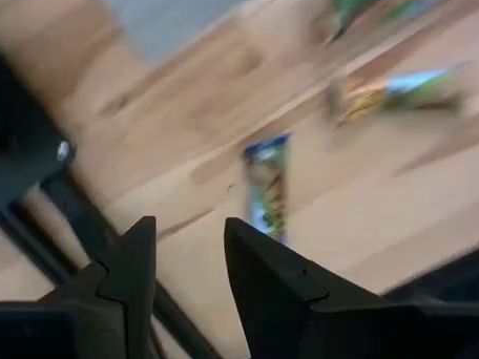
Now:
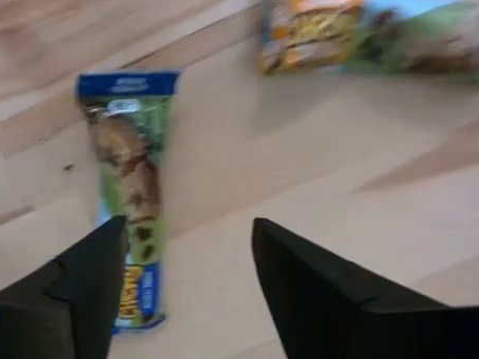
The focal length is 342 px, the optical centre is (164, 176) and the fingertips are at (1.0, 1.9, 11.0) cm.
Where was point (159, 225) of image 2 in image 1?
[286, 209]
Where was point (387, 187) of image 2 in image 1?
[408, 171]
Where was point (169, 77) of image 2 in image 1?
[286, 136]
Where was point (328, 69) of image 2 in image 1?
[369, 116]
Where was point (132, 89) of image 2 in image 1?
[269, 144]
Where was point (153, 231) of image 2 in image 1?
[284, 211]
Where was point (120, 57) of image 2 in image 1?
[256, 126]
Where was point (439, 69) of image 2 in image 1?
[432, 107]
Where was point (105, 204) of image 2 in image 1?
[259, 203]
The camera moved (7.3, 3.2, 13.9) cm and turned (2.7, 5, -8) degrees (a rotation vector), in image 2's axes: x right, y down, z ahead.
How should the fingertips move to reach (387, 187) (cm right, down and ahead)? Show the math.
In image 1: (408, 171)
Lens distortion: small
With the camera's turn undone = (408, 171) rotated by (-2.7, -5, 8) degrees = (363, 217)
Disparity in y = 217 − 187 = 30 px
Pixels from centre = 217 − 176 = 41 px
Depth = (focal length × move down − pixels from centre × move ahead) / disparity = (342 × 3.2 − 41 × 13.9) / 30 = (1094.4 − 569.9) / 30 = 524.5 / 30 = 17.5 cm
Right of the camera = (x − centre x) × depth / focal length = (387 − 164) × 17.5 / 342 = 11.4 cm
Down from the camera = (y − centre y) × depth / focal length = (187 − 176) × 17.5 / 342 = 0.6 cm
Offset = (right, down, depth) − fingertips = (11.4, 0.6, 17.5) − (1.0, 1.9, 11.0) = (10.4, -1.3, 6.5) cm
Would closing now pinch that exact spot? no
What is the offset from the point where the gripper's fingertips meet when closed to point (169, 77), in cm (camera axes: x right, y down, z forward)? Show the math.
In image 1: (286, 136)
Lens distortion: small
With the camera's turn undone = (286, 136) rotated by (-2.7, -5, 8) degrees = (256, 168)
Disparity in y = 168 − 77 = 91 px
Pixels from centre = 168 − 176 = -8 px
Depth = (focal length × move down − pixels from centre × move ahead) / disparity = (342 × 3.2 − (-8) × 13.9) / 91 = (1094.4 − (-111.2)) / 91 = 1205.6 / 91 = 13.2 cm
Right of the camera = (x − centre x) × depth / focal length = (169 − 164) × 13.2 / 342 = 0.2 cm
Down from the camera = (y − centre y) × depth / focal length = (77 − 176) × 13.2 / 342 = -3.8 cm
Offset = (right, down, depth) − fingertips = (0.2, -3.8, 13.2) − (1.0, 1.9, 11.0) = (-0.8, -5.7, 2.2) cm
Would closing now pinch that exact spot? no
